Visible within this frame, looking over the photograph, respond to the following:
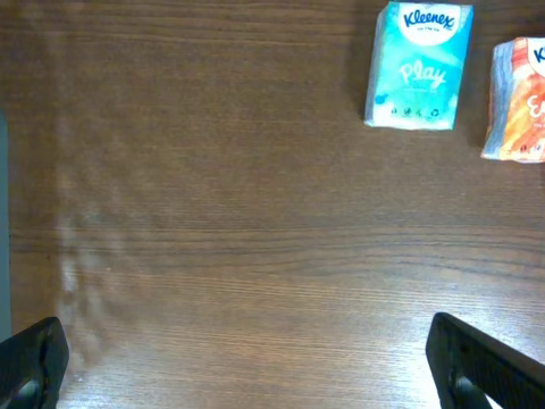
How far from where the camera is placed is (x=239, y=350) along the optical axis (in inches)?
12.00

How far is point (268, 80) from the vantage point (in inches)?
10.50

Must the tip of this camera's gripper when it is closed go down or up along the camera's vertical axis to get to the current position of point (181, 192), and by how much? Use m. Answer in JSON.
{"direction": "up", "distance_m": 0.043}

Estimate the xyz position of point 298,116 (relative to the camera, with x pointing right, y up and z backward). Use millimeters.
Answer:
(18, 64, -271)

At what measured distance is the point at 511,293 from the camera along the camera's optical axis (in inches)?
11.47

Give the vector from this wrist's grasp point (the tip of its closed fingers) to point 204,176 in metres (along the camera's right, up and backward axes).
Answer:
(-0.045, 0.055, -0.185)

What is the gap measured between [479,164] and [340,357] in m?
0.183

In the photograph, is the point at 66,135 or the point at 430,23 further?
the point at 66,135

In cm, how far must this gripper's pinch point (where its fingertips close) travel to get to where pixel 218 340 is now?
22.6

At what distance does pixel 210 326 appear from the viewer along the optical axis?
0.989 feet

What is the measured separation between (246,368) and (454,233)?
19.7 cm

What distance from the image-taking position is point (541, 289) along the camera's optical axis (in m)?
0.290

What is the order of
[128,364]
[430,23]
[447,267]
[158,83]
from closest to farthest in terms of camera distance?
1. [430,23]
2. [158,83]
3. [447,267]
4. [128,364]

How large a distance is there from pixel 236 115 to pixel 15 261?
8.77 inches

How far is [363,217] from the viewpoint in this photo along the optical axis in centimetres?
28.3

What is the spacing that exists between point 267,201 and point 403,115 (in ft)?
0.366

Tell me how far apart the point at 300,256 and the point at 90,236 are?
17.0cm

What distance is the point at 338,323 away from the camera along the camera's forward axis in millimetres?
299

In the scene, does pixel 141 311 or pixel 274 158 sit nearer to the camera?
pixel 274 158

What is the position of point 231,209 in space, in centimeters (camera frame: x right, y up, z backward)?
(-3.2, -0.4, -28.4)

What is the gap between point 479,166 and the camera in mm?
275

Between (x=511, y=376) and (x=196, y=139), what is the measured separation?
24.2cm

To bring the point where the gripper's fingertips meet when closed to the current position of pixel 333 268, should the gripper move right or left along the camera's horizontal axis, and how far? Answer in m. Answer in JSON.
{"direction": "right", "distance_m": 0.054}

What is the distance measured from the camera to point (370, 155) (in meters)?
0.275

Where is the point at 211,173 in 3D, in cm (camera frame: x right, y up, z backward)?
(-4.7, 2.4, -27.9)

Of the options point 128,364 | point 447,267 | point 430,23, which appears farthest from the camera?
point 128,364
